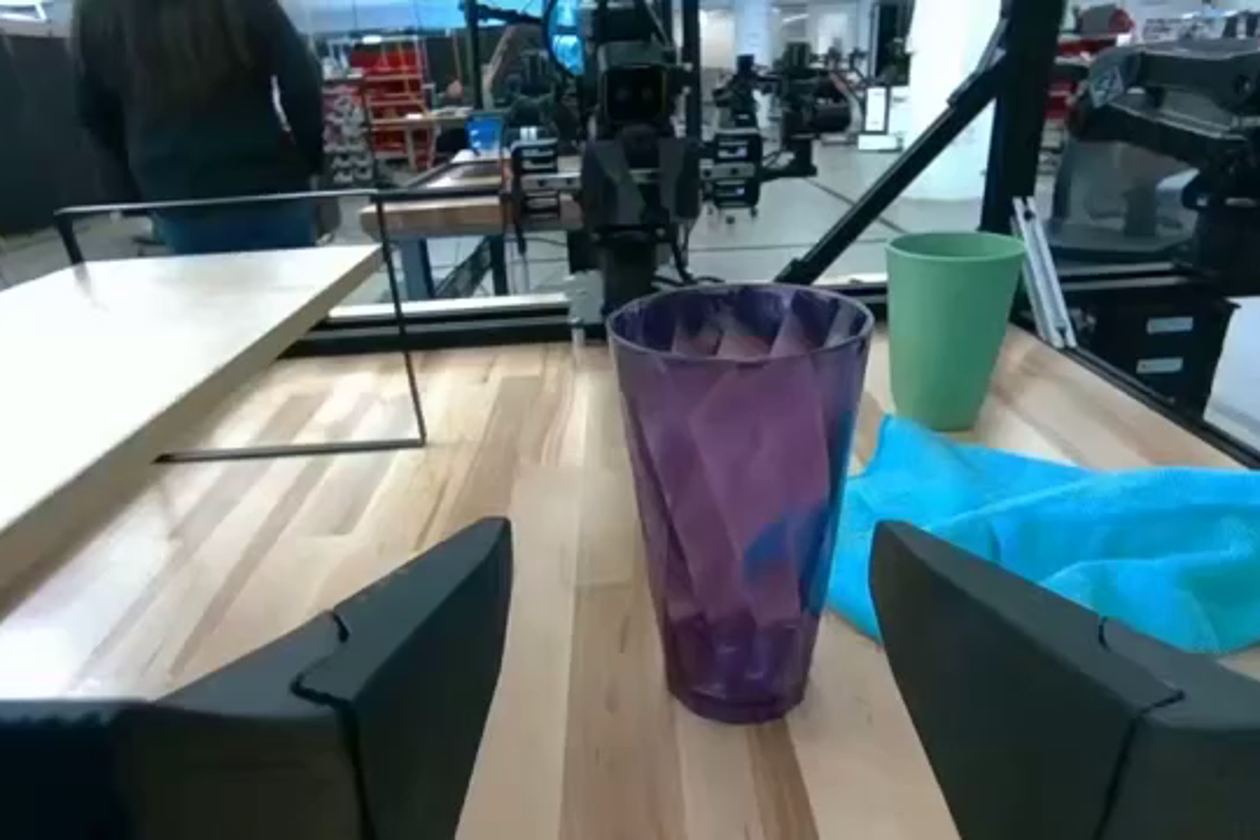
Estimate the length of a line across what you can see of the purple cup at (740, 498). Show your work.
True span ≈ 17.2 cm
Edges: (740, 285), (740, 722)
Span in pixels = 722 − 285 = 437 px
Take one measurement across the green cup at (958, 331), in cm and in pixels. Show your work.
True span ≈ 7.1 cm
Edges: (890, 331), (1004, 331)
Span in pixels = 1004 − 890 = 114 px
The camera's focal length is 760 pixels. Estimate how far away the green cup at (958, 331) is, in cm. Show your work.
Depth = focal length × true span / span in pixels = 760 × 7.1 / 114 = 47.3 cm
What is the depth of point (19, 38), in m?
2.949
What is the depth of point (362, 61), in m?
3.764
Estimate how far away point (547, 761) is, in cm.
28.7
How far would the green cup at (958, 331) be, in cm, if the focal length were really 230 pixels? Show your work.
Depth = focal length × true span / span in pixels = 230 × 7.1 / 114 = 14.3 cm
